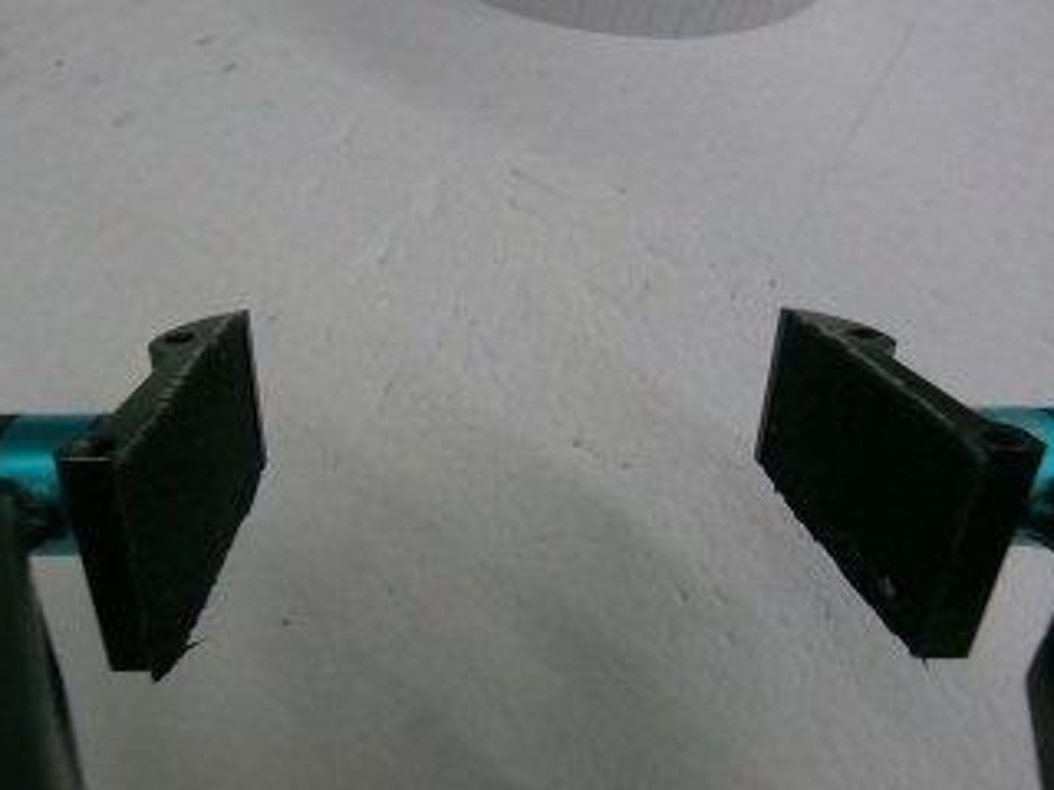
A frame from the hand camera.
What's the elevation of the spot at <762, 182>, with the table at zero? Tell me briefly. Its height is 0.0 cm.
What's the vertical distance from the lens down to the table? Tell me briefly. It's 11.6 cm up.
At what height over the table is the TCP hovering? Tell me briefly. The tips are 1.7 cm up.
